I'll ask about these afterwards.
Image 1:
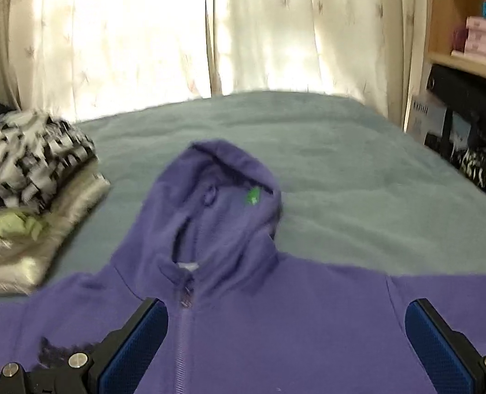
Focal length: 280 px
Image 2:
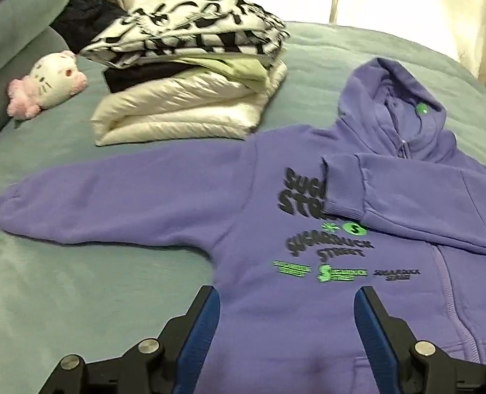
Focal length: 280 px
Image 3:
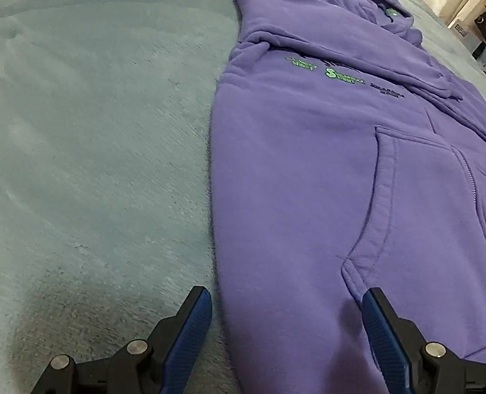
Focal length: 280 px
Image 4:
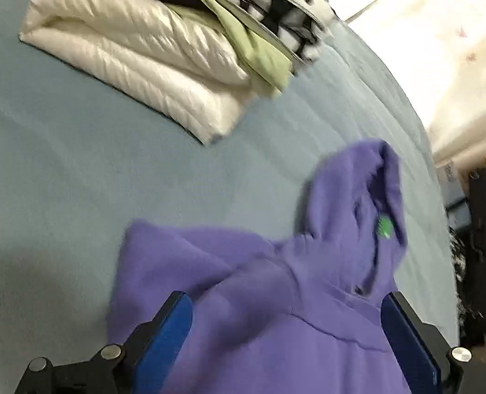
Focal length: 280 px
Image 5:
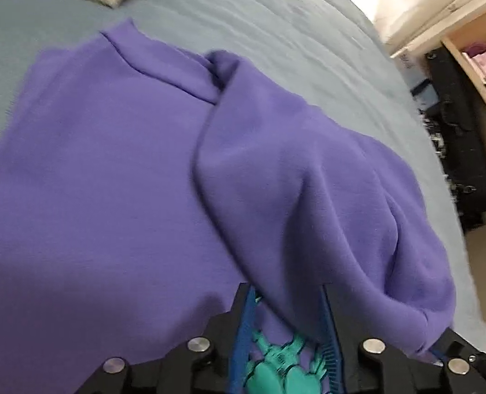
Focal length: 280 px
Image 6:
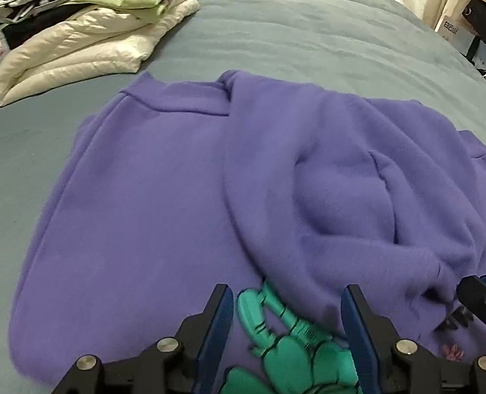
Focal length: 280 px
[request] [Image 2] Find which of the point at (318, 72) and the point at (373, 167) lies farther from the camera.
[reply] point at (318, 72)
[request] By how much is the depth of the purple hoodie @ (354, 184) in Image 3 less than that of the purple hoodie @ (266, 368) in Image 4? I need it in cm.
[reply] 4.5
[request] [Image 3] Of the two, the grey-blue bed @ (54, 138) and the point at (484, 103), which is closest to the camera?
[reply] grey-blue bed @ (54, 138)
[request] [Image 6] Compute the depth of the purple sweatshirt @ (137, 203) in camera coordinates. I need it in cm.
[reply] 20.1
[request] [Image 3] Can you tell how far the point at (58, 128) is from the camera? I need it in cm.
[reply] 16.5
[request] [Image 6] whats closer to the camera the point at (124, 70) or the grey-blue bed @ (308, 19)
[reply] point at (124, 70)
